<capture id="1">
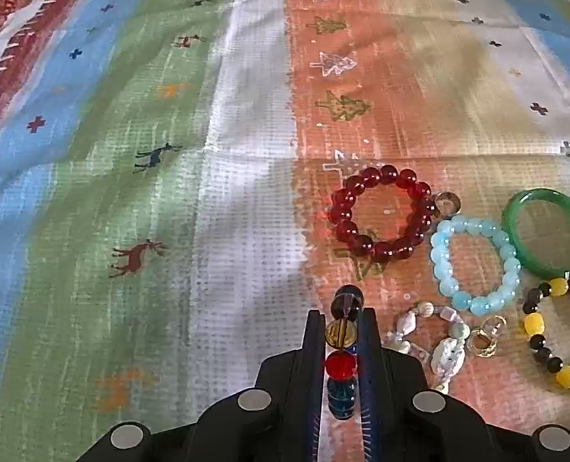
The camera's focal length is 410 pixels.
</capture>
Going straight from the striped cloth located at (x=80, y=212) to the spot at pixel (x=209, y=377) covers 5.7 inches.
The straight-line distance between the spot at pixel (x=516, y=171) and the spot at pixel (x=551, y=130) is 3.0 inches.
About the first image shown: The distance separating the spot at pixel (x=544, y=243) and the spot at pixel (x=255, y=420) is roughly 9.9 inches.
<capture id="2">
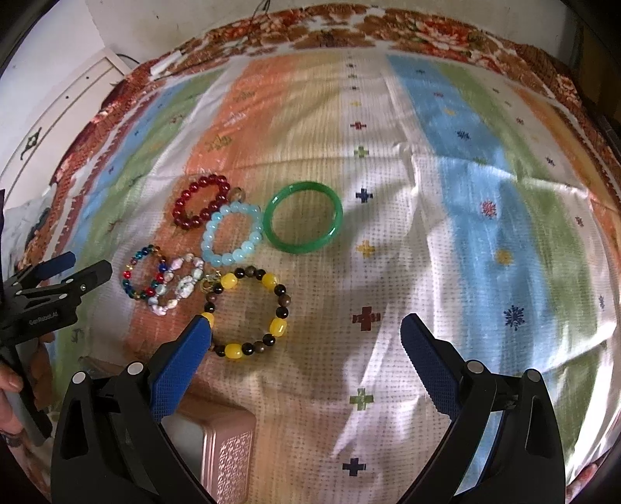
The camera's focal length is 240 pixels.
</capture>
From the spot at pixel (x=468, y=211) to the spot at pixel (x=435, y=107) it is 7.5 inches.
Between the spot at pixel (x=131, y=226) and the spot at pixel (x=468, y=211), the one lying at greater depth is the spot at pixel (x=131, y=226).
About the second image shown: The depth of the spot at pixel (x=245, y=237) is 8.5 inches.
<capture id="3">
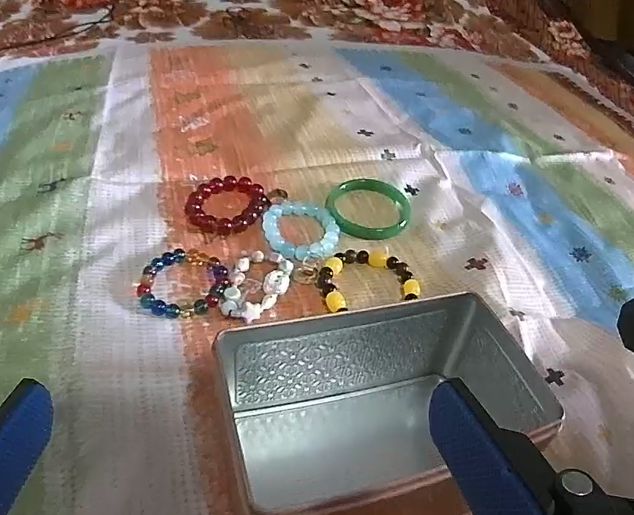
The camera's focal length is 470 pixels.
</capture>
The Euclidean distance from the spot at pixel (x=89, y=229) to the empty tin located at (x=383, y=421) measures 10.4 inches.
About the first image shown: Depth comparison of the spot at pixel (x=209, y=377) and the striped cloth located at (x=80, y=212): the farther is the striped cloth located at (x=80, y=212).
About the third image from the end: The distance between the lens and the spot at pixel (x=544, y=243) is 9.6 inches.
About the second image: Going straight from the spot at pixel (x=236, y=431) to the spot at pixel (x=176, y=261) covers 6.6 inches.
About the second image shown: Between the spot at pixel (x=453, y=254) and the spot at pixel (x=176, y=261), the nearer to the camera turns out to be the spot at pixel (x=453, y=254).
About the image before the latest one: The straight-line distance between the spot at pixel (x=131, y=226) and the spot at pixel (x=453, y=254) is 14.4 inches.
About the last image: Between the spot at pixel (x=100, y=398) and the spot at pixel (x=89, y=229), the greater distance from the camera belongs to the spot at pixel (x=89, y=229).
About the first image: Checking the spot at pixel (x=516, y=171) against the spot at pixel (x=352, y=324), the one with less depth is the spot at pixel (x=352, y=324).
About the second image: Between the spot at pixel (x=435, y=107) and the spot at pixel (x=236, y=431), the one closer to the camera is the spot at pixel (x=236, y=431).
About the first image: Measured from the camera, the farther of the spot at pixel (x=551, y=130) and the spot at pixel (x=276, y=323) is the spot at pixel (x=551, y=130).
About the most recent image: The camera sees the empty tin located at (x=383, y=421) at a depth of 9.8 inches.
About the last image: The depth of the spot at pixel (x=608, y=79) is 37.5 inches.
